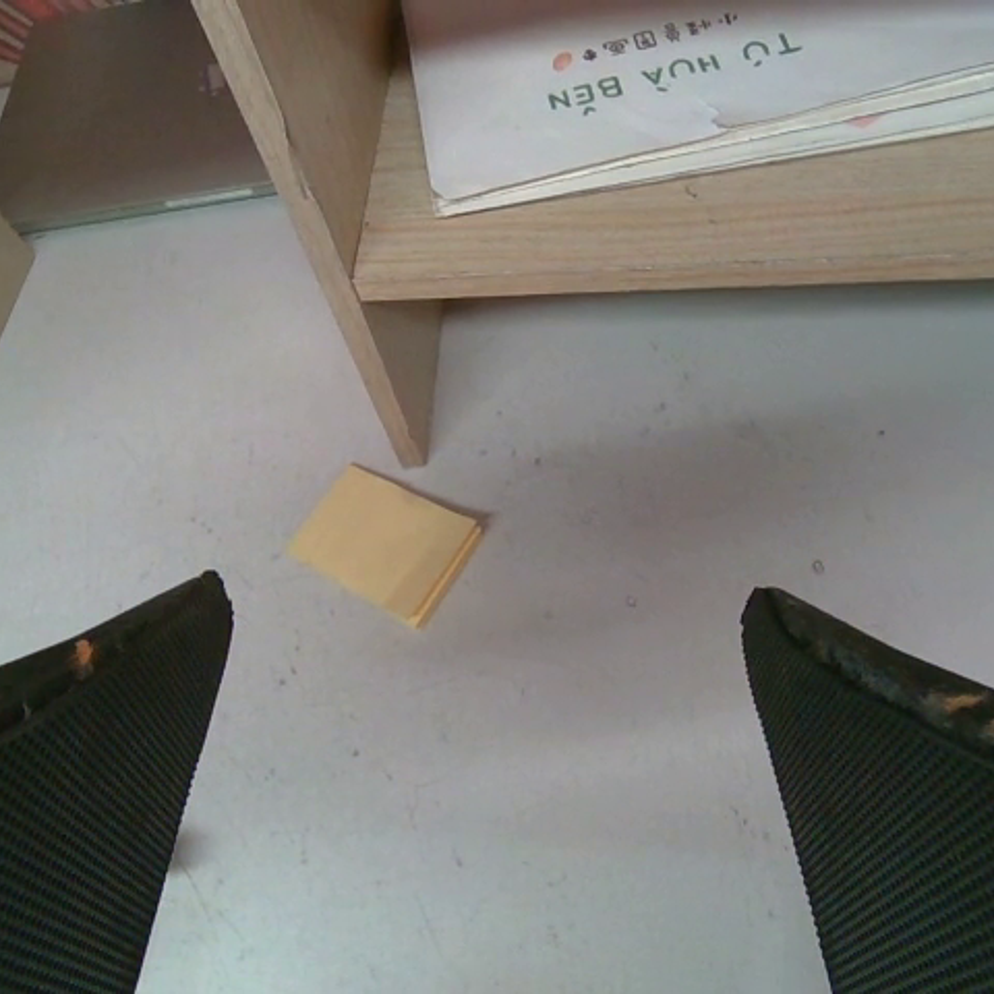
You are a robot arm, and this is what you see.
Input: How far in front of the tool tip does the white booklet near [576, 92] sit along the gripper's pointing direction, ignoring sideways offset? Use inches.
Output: 7.9 inches.
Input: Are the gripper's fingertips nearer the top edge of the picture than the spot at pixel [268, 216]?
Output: No.
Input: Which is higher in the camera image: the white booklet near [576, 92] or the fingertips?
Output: The white booklet near [576, 92] is higher in the camera image.
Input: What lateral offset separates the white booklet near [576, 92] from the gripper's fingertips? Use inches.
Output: Something like 1.1 inches to the right.
